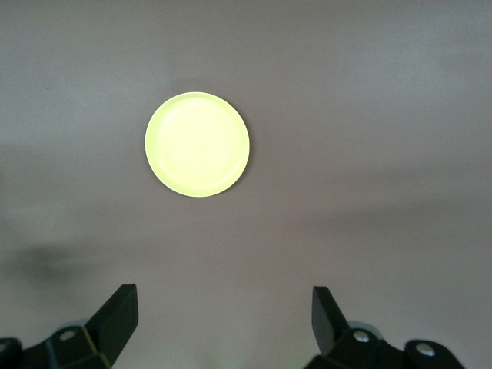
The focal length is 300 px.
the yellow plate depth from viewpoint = 53.0 cm.
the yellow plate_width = 18.2 cm.
